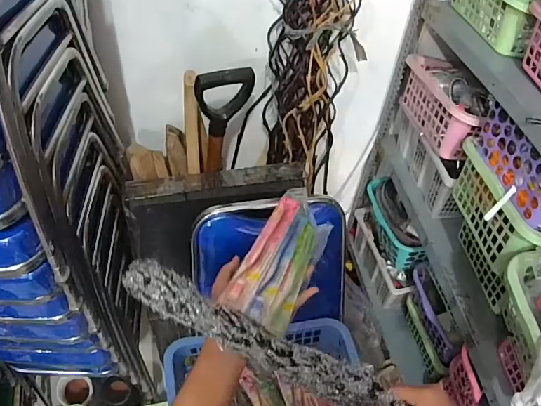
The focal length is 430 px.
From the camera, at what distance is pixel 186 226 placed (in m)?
1.040

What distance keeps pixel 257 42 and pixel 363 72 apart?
34.1 centimetres

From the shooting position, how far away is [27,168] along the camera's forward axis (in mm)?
466

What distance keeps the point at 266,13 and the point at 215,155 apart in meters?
0.365

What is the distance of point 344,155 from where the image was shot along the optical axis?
134.7cm

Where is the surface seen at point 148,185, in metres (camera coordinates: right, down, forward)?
(-0.311, -0.044, 1.070)

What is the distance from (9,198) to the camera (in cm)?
47.7

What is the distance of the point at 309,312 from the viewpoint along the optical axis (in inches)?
39.58

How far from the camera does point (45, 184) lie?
1.749 ft

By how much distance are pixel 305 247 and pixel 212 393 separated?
240 mm

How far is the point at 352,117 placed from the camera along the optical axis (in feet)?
4.149

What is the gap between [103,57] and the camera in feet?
3.200

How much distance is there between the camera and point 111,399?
3.814 feet

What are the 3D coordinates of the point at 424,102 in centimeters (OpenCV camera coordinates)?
(36.9, -24.4, 97.2)

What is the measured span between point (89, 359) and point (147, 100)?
0.696m

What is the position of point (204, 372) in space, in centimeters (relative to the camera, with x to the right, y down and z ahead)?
(-7.9, 19.4, 46.5)

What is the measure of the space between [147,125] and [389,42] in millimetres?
710
